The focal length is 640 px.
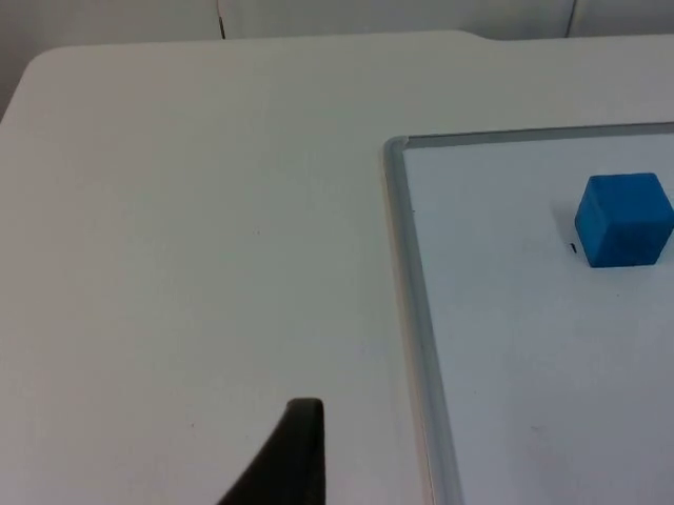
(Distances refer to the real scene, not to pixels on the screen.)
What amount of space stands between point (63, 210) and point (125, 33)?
0.950ft

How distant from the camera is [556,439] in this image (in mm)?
409

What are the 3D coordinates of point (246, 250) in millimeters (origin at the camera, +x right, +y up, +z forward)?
(-76, 11, 522)

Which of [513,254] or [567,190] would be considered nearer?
[513,254]

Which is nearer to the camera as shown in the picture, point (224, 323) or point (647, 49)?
point (224, 323)

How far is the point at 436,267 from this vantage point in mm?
504

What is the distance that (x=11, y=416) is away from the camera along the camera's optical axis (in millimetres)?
429

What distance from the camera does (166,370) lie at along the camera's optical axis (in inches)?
17.70

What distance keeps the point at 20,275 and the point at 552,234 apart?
422 mm

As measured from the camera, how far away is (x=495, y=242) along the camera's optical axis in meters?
0.519

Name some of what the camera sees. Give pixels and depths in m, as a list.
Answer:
- bare white counter [191, 233]: 0.536 m

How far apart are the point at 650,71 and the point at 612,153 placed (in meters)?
0.151

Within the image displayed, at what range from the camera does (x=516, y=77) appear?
0.671 m

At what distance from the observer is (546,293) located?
0.484m

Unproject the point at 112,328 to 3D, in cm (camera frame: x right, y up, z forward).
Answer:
(-16.7, -4.7, 47.4)

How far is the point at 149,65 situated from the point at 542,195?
43.6 centimetres

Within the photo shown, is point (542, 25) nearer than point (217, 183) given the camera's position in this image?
No

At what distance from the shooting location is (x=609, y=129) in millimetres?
606
